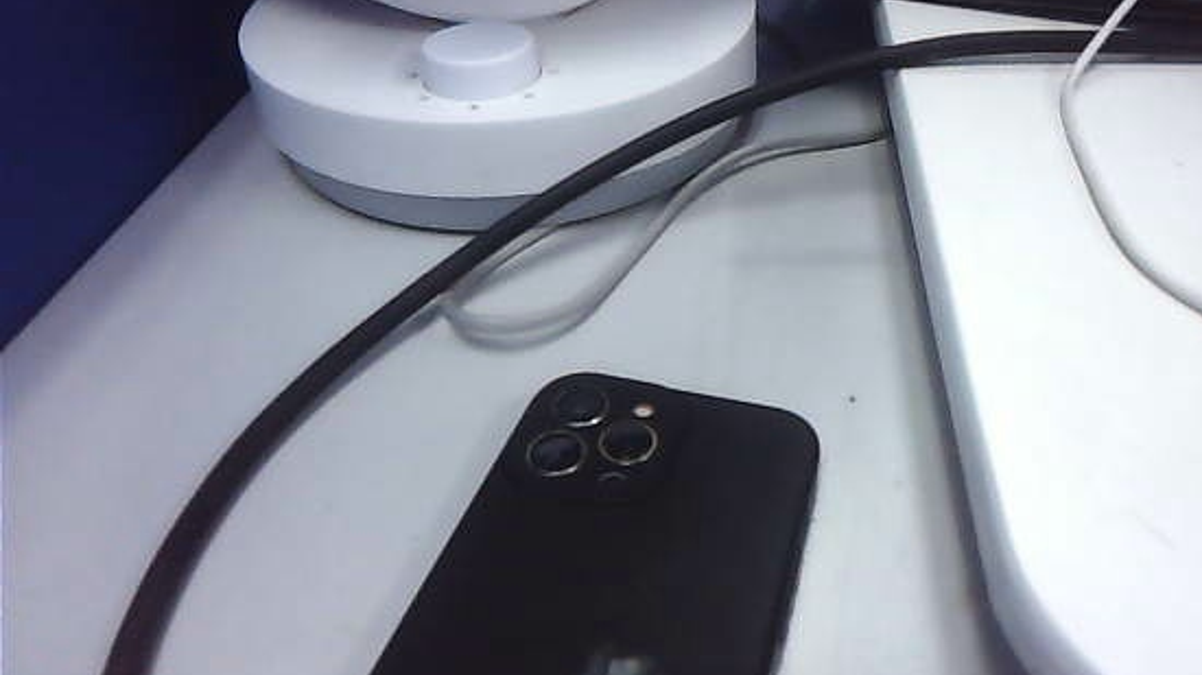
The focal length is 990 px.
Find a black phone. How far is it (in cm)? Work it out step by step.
Position in the image: (637, 558)
Endpoints: (427, 578), (781, 649)
Size in pixels = sqrt((781 - 427)^2 + (649 - 578)^2) = 361 px
Real size ≈ 8.0 cm
Distance from the camera = focal length * real size / size in pixels = 990 * 8.0 / 361 = 21.9 cm
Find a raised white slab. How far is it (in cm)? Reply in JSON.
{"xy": [1137, 470], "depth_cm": 20.0}
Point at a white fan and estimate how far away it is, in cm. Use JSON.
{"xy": [492, 53], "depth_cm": 33.9}
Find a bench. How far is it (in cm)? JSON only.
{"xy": [265, 381], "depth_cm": 29.5}
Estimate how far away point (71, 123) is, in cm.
33.9
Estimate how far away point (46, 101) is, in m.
0.33
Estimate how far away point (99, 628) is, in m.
0.23
